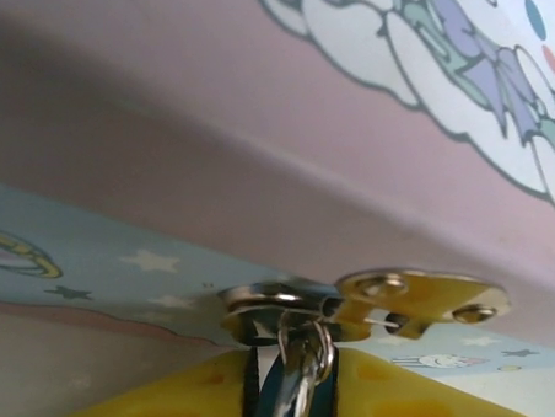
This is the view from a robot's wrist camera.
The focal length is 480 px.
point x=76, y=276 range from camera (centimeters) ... 7
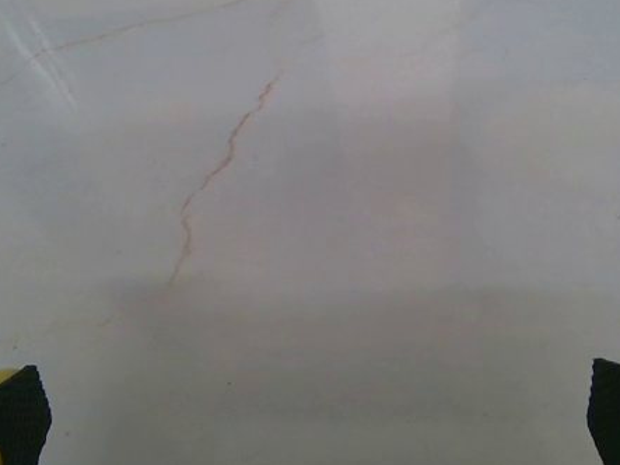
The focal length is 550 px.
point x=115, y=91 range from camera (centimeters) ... 24
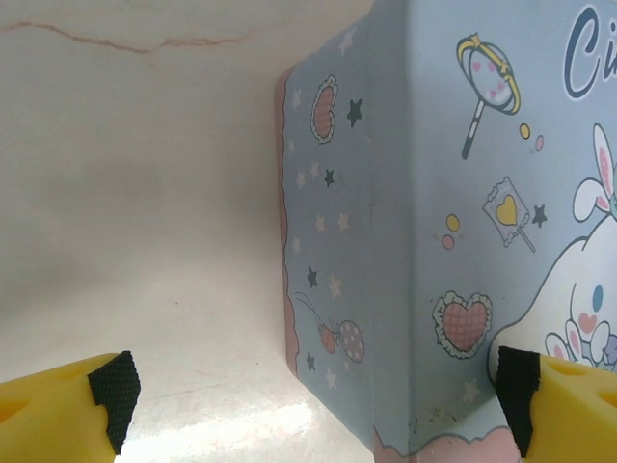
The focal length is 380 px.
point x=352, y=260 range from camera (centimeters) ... 10
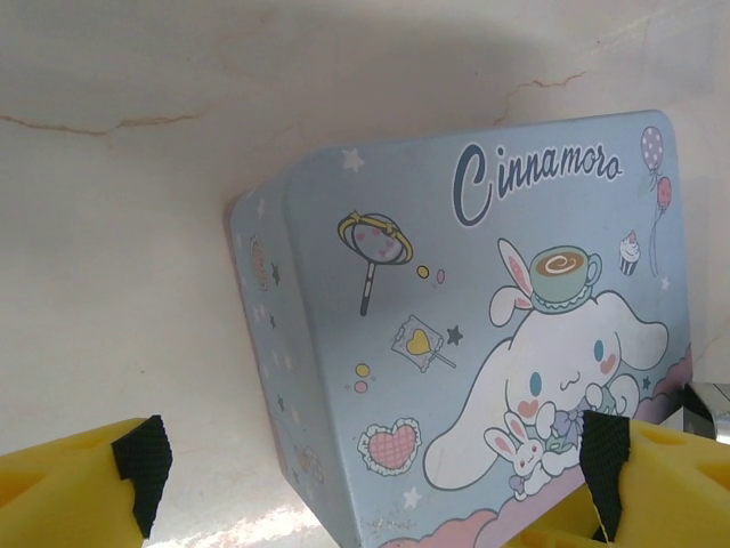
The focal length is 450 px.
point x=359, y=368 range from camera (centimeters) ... 11
